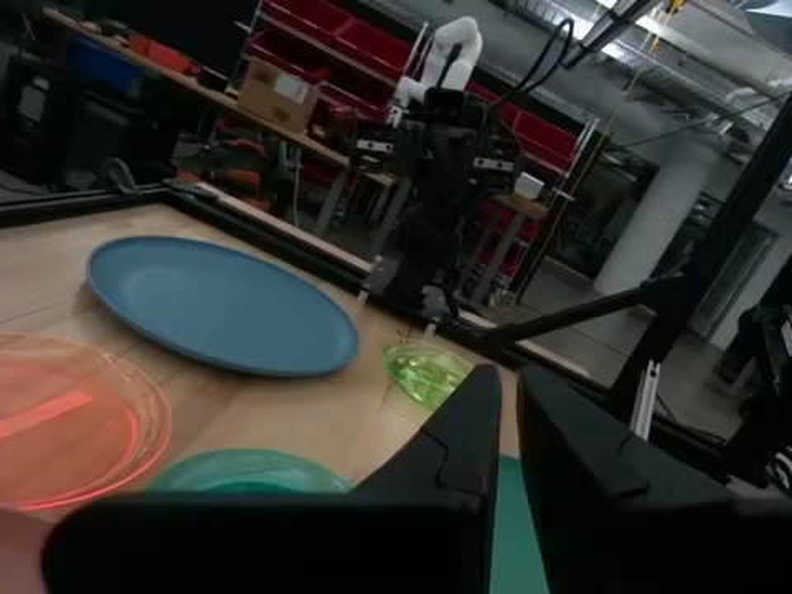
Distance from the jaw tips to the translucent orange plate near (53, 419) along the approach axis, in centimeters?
That'd be 18.5cm.
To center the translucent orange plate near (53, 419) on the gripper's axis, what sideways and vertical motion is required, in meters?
Shift 0.265m to the left and 0.124m down.
